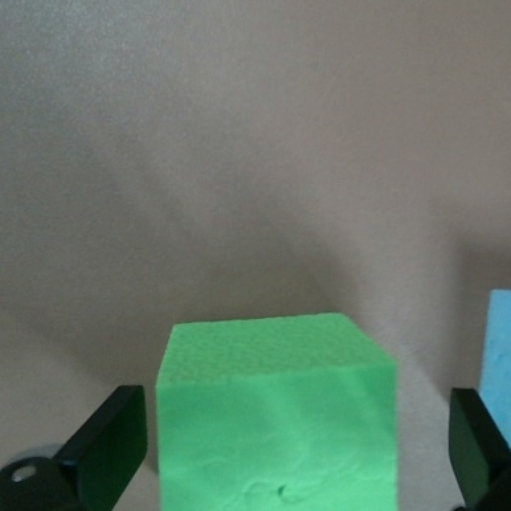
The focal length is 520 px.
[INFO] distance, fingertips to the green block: 1.9 inches
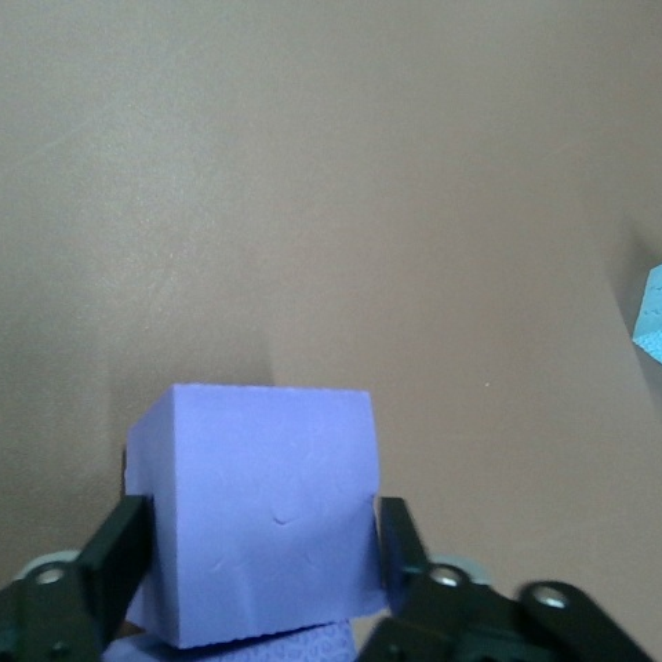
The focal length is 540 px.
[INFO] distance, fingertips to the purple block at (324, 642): 1.7 inches
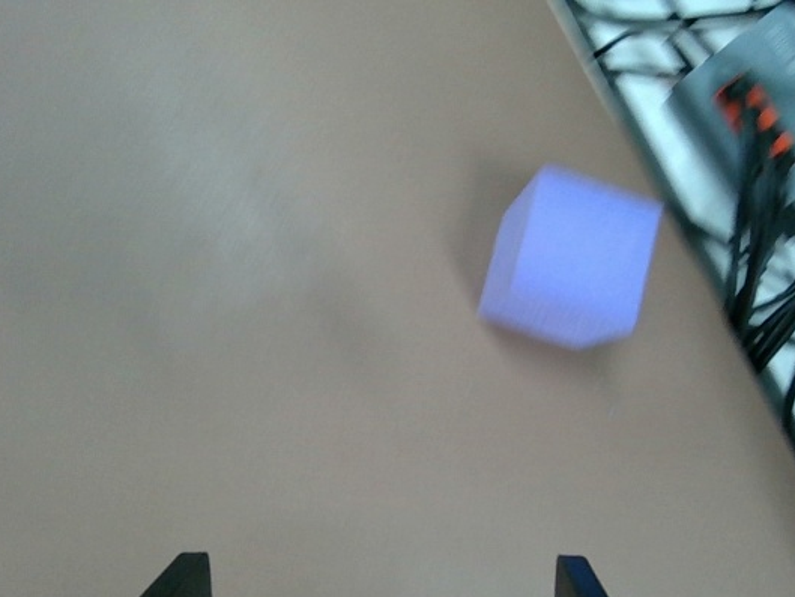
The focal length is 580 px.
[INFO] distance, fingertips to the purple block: 6.9 inches
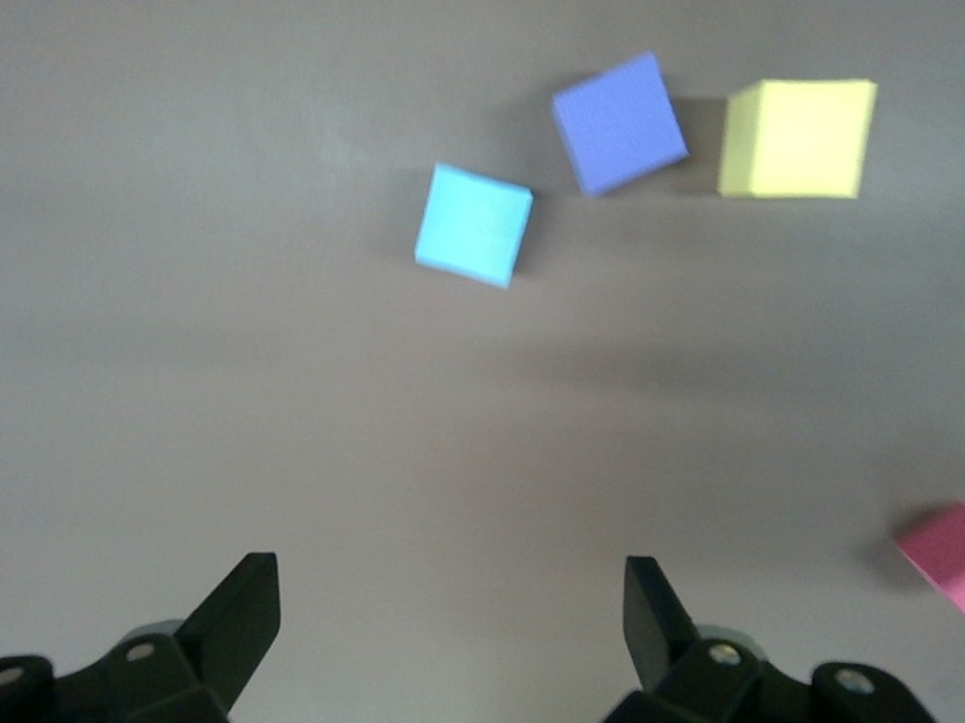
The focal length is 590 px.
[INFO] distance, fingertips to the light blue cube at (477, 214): 10.0 inches
